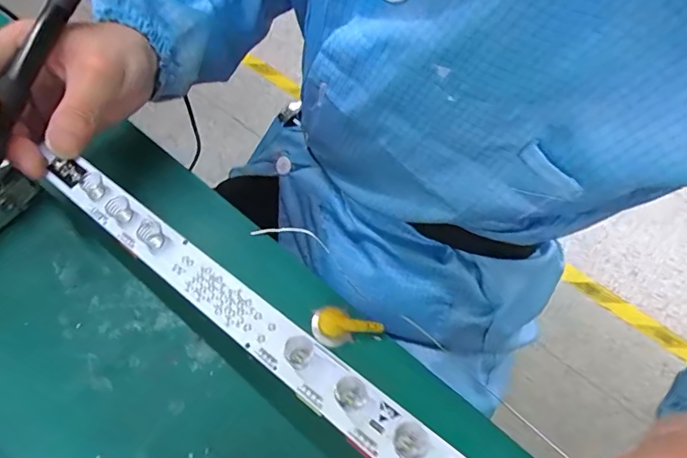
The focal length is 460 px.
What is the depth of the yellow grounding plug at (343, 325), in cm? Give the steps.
Edge pixels: (315, 311), (381, 335)
Real size ≈ 4.2 cm
Size in pixels = √((381 - 315)² + (335 - 311)²) = 70 px
Depth = focal length × real size / size in pixels = 460 × 4.2 / 70 = 27.6 cm
